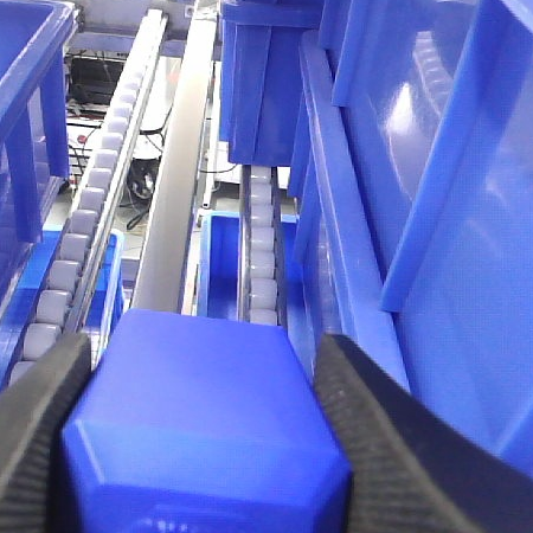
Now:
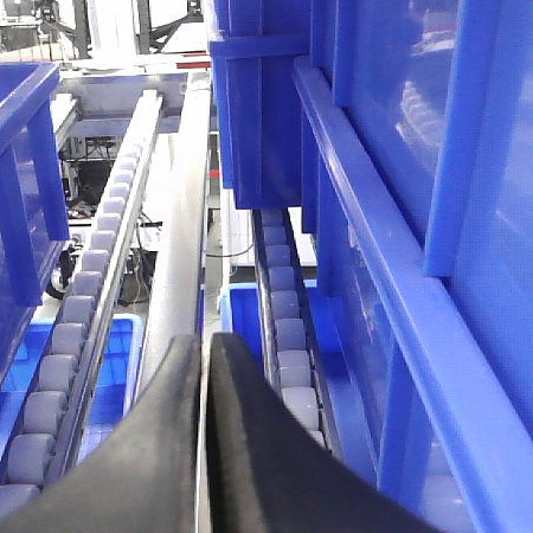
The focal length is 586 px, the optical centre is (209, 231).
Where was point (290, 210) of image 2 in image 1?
[279, 168]
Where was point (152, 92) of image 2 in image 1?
[157, 13]
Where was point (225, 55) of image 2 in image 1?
[236, 19]
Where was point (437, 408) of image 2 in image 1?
hidden
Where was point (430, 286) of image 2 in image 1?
[381, 320]
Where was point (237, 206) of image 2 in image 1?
[230, 159]
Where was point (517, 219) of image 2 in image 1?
[450, 303]
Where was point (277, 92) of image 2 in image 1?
[282, 61]
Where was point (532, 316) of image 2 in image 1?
[446, 379]
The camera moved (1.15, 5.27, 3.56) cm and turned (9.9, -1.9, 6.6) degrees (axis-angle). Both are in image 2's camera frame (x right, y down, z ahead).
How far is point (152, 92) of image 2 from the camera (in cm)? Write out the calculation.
Match in image 1: (157, 13)
Lens distortion: small
With the camera's turn undone = (157, 13) rotated by (-9.9, 1.9, -6.6) degrees = (161, 128)
Parallax in y = 128 − 92 = 36 px
Pixels from centre = 128 − 231 = -103 px
Depth = (focal length × move down − pixels from centre × move ahead) / parallax = (586 × 5.27 − (-103) × 3.56) / 36 = (3088.22 − (-366.68)) / 36 = 3454.9 / 36 = 96.0 cm
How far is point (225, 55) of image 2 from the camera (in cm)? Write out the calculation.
Match in image 1: (236, 19)
Lens distortion: small
With the camera's turn undone = (236, 19) rotated by (-9.9, 1.9, -6.6) degrees = (236, 125)
Parallax in y = 125 − 55 = 70 px
Pixels from centre = 125 − 231 = -106 px
Depth = (focal length × move down − pixels from centre × move ahead) / parallax = (586 × 5.27 − (-106) × 3.56) / 70 = (3088.22 − (-377.36)) / 70 = 3465.58 / 70 = 49.5 cm
